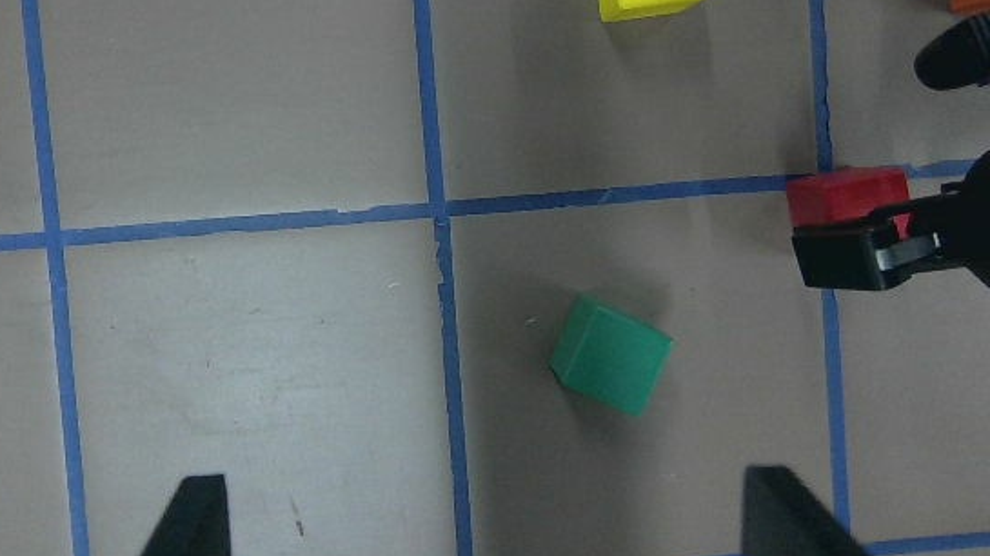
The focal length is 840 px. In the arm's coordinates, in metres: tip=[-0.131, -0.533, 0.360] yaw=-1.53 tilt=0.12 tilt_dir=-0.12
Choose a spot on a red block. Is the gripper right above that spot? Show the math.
Red block: at (834, 197)
Spot straight below the gripper: (428, 283)
Offset right in the image ≈ 0.227 m
Offset up in the image ≈ 0.049 m
Image right, in the arm's axes = (cos(yaw), sin(yaw)) = (cos(-1.53), sin(-1.53)) = (0.041, -0.999)
Image up, in the arm's axes = (-sin(yaw), cos(yaw)) = (0.999, 0.041)
Move = offset right × image right + offset up × image up = 0.227 × (0.041, -0.999) + 0.049 × (0.999, 0.041) = (0.058, -0.225) m
Target = tip + move = (-0.131, -0.533) + (0.058, -0.225) = (-0.073, -0.758) m
Length of the move = √(0.058² + (-0.225)²) = 0.232 m
Lined up (within 0.02 m)? 0.232 ≥ 0.02, so no
